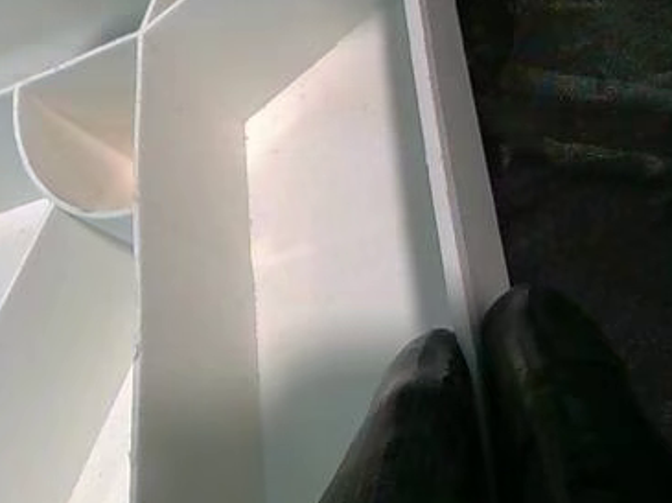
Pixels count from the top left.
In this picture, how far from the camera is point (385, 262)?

0.137 m.

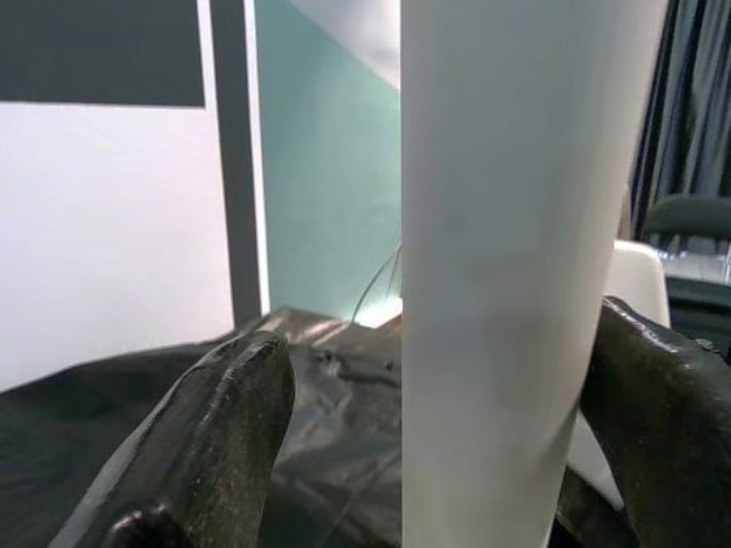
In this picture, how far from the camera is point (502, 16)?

0.062 m.

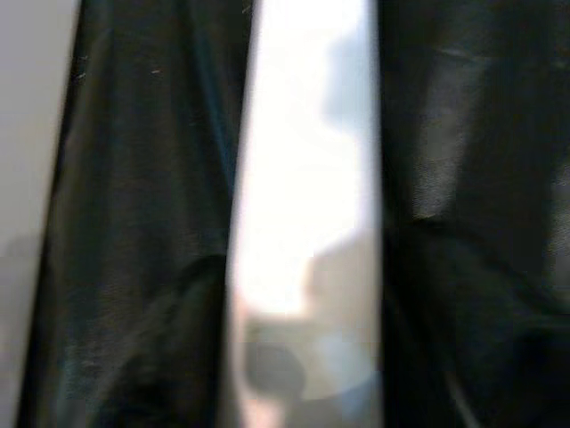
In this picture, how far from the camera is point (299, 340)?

0.075 m.

